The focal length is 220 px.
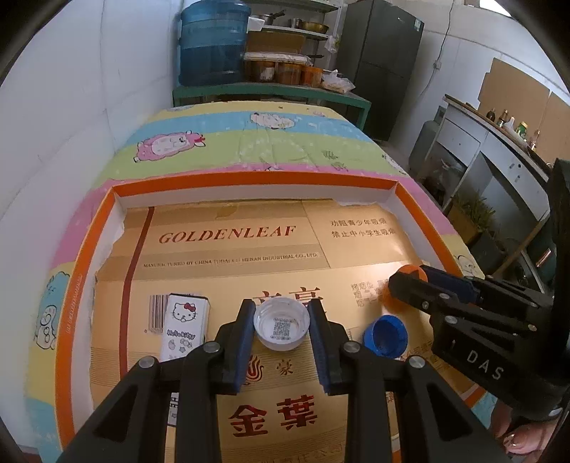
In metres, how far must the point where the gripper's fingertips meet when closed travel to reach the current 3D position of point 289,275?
0.028

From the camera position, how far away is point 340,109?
5.429 feet

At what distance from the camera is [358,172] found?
0.282 metres

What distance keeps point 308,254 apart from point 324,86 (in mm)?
910

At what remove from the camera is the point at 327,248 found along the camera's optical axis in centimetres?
17.5

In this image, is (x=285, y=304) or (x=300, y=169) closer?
(x=285, y=304)

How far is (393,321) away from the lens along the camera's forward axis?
12.7 centimetres

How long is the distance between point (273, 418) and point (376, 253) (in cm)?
15.1

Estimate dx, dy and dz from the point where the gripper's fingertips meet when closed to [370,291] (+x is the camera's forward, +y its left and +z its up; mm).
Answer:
(22, -66, 3)

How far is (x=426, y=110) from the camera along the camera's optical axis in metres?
1.391

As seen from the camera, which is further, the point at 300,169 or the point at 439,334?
the point at 300,169

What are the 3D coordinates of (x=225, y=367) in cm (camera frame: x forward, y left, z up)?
(7.0, 2.1, -4.3)

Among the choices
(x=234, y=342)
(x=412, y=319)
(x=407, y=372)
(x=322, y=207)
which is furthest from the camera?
(x=322, y=207)

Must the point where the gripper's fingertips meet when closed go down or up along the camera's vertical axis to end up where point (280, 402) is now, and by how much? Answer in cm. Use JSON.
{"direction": "down", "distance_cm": 5.2}

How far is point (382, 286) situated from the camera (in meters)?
0.157

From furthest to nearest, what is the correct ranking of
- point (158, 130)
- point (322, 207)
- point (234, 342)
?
1. point (158, 130)
2. point (322, 207)
3. point (234, 342)

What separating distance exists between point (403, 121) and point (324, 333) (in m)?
2.385

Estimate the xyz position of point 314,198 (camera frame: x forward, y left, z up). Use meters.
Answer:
(0.217, -0.032, 0.051)

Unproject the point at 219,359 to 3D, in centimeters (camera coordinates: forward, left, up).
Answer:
(7.4, 2.4, -4.3)

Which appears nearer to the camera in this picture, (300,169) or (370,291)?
(370,291)

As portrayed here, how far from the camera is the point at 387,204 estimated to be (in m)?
0.227

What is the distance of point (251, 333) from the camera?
0.325 feet

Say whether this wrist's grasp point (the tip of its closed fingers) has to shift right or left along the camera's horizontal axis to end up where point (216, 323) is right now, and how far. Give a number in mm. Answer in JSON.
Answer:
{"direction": "left", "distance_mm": 40}

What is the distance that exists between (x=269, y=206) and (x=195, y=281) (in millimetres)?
99

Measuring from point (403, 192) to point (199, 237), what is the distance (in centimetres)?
21.1

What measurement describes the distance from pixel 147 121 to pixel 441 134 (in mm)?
1456

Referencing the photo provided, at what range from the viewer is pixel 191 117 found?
1.217 ft
